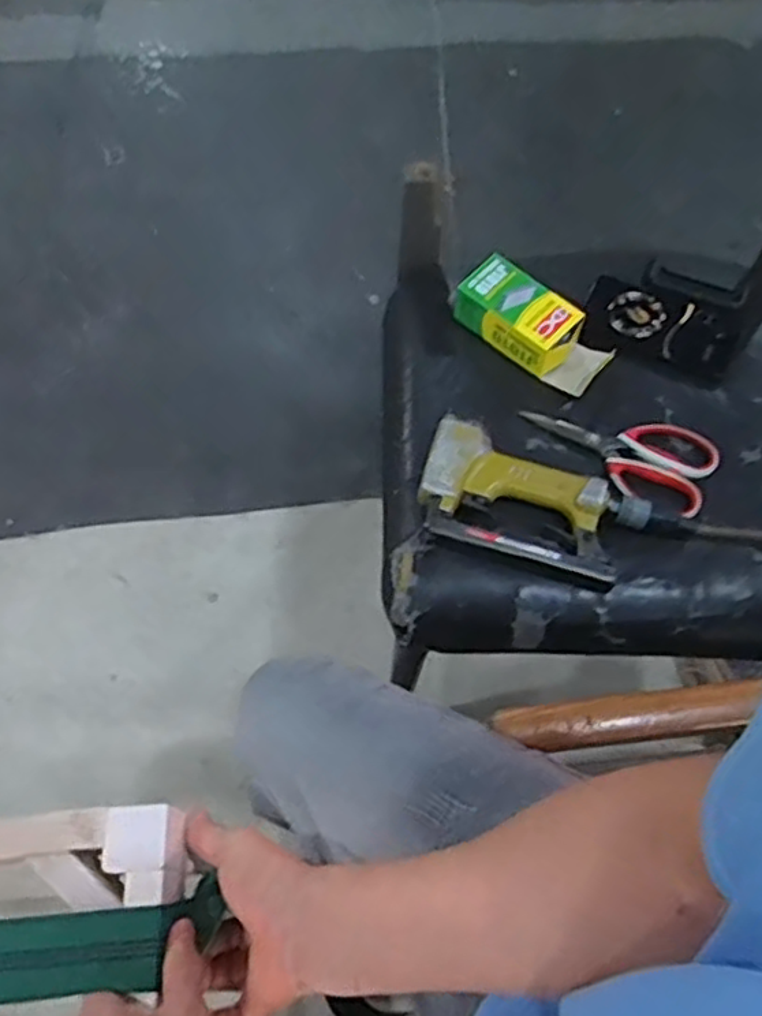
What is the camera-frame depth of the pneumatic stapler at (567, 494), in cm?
75.9
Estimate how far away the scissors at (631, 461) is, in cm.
79.8
